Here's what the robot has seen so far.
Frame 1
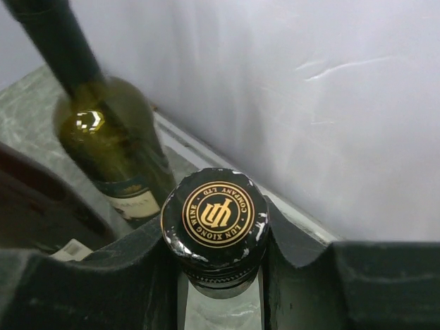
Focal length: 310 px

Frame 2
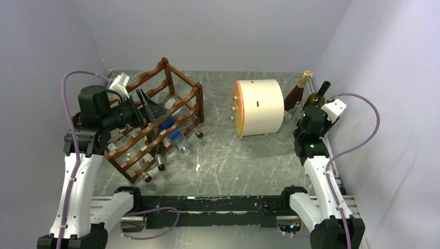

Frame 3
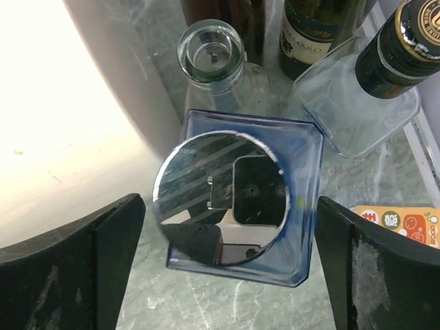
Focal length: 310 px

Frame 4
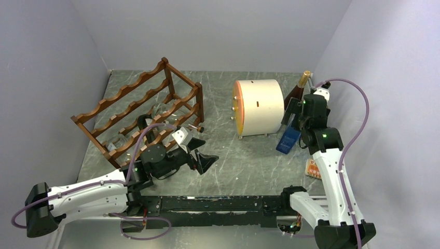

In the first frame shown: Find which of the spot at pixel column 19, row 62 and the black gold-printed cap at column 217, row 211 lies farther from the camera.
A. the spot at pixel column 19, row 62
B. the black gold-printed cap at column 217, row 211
A
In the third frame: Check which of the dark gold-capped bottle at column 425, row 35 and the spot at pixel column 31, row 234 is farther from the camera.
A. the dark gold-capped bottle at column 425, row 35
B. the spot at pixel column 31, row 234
B
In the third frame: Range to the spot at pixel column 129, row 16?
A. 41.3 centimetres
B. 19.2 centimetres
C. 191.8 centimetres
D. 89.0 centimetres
A
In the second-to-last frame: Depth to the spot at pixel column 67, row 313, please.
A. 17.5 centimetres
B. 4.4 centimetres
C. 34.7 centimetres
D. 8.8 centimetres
D
